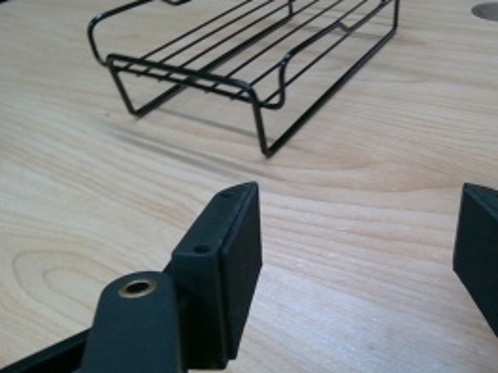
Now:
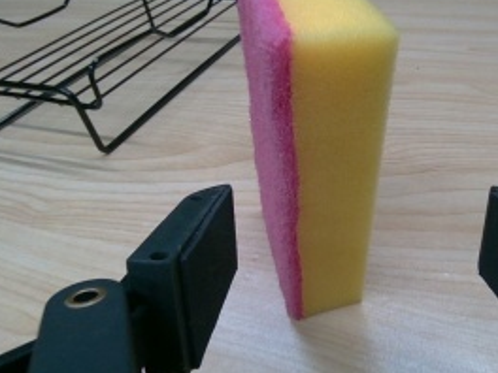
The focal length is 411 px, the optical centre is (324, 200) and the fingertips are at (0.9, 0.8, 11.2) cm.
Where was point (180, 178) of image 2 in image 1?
[359, 200]
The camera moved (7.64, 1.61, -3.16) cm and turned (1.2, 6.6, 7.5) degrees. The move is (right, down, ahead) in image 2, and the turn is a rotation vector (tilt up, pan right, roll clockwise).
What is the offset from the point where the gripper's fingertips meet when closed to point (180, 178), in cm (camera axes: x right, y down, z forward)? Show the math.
Match in image 1: (359, 200)
Lens distortion: small
Corrected for the turn = (359, 200) rotated by (-1.2, -6.6, -7.5) degrees = (312, 207)
Parallax in x = 312 - 180 = 132 px
Pixels from centre = 312 - 324 = -12 px
Depth = (focal length * move right - pixels from centre * move ahead) / parallax = (411 * 7.64 - (-12) * (-3.16)) / 132 = (3140.04 - 37.92) / 132 = 3102.12 / 132 = 23.5 cm
Right of the camera = (x - centre x) * depth / focal length = (180 - 324) * 23.5 / 411 = -8.2 cm
Down from the camera = (y - centre y) * depth / focal length = (178 - 200) * 23.5 / 411 = -1.3 cm
From the fingertips = (right, down, depth) - fingertips = (-8.2, -1.3, 23.5) - (0.9, 0.8, 11.2) = (-9.1, -2.1, 12.3) cm
Is that point where the fingertips would close? no
